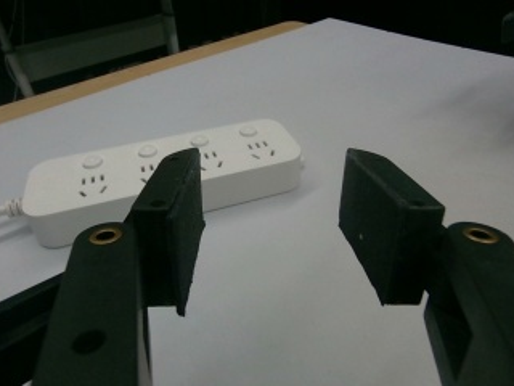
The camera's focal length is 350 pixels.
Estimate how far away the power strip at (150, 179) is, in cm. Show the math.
True span ≈ 20.2 cm
Edges: (25, 210), (298, 144)
Span in the image = √((298 − 25)² + (210 − 144)²) = 281 px
Depth = focal length × true span / span in the image = 350 × 20.2 / 281 = 25.2 cm
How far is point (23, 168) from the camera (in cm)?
31.9
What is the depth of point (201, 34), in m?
2.056
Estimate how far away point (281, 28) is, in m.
0.708
